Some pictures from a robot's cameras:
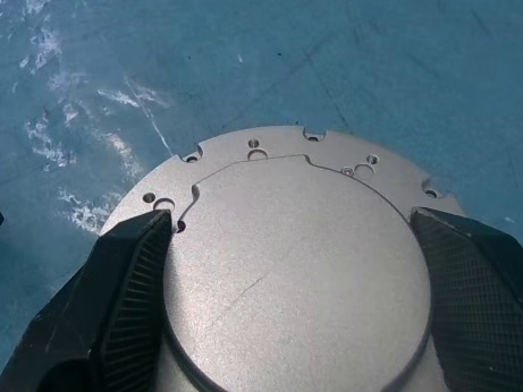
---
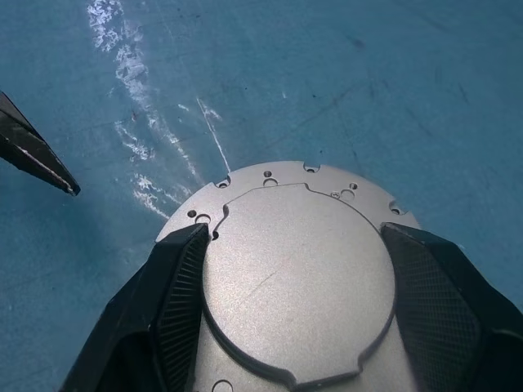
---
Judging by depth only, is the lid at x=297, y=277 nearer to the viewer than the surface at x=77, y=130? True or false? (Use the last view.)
true
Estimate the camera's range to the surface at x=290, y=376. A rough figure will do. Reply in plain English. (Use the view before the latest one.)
It's about 0.08 m away.
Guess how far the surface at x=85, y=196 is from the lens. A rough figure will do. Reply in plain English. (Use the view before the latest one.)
It's about 0.16 m away.
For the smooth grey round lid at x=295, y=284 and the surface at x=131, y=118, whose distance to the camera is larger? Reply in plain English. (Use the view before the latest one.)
My answer is the surface at x=131, y=118.
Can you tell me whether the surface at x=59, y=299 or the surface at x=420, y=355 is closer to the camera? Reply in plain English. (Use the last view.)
Going with the surface at x=420, y=355.
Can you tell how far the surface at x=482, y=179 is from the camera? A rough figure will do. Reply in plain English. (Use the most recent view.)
Approximately 0.16 m.
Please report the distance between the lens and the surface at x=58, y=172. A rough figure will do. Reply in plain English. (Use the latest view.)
The surface at x=58, y=172 sits about 0.11 m away.
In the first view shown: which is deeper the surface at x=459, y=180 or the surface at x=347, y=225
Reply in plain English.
The surface at x=459, y=180 is farther.
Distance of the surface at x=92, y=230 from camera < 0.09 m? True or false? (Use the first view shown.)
false
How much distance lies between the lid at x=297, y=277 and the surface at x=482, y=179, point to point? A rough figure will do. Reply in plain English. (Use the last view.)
I'd say 0.12 m.
